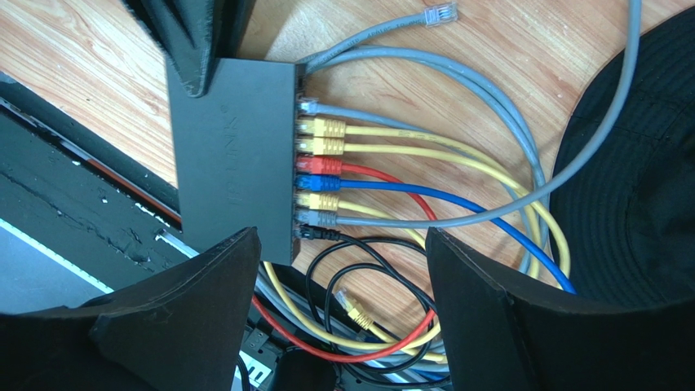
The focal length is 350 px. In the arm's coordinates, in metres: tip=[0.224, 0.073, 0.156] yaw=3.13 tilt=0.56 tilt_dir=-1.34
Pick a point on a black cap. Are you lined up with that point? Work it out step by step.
Black cap: at (637, 163)
Going straight down, the gripper lands at: (370, 155)
Offset right in the image ≈ 0.183 m
Offset up in the image ≈ 0.005 m (as if seen from straight overhead; perspective puts the point's pixel below the landing spot)
Image right, in the arm's axes = (cos(yaw), sin(yaw)) = (cos(3.13), sin(3.13)) = (-1.000, 0.012)
Image up, in the arm's axes = (-sin(yaw), cos(yaw)) = (-0.012, -1.000)
Move = offset right · image right + offset up · image up = 0.183 · (-1.000, 0.012) + 0.005 · (-0.012, -1.000) = (-0.183, -0.003) m
Goal = tip + move = (0.224, 0.073) + (-0.183, -0.003) = (0.041, 0.070) m
Distance to move = √((-0.183)² + (-0.003)²) = 0.183 m
Lined up (within 0.02 m)? 0.183 ≥ 0.02, so no
